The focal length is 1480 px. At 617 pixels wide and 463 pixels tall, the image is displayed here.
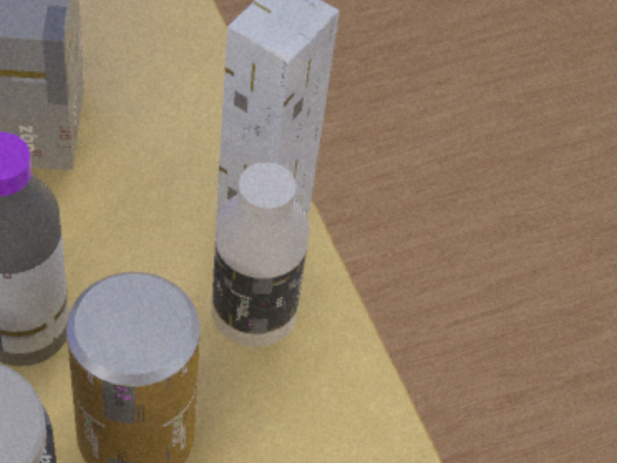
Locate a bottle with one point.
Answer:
(259,258)

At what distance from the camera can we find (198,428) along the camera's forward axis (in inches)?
32.73

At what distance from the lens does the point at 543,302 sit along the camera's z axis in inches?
77.58

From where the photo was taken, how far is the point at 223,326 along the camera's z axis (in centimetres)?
86.1

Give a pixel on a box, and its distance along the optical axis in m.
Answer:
[12,50], 0.836 m

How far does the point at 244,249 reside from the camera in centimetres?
79.2

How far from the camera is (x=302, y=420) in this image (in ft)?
2.76
